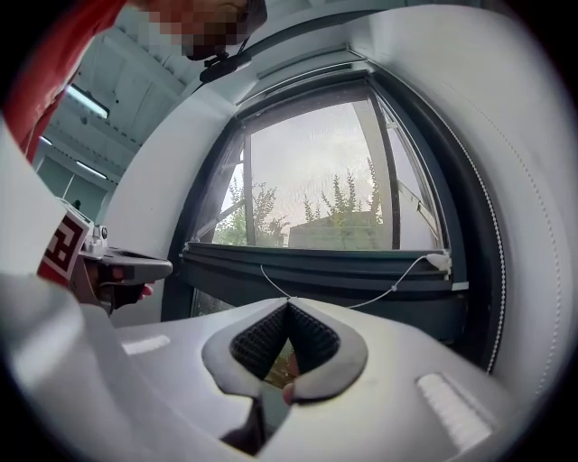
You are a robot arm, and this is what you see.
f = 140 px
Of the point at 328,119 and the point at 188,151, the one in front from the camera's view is the point at 188,151.
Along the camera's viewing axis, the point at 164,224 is 15 inches out.
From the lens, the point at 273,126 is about 25 inches away.
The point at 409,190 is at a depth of 12 inches.
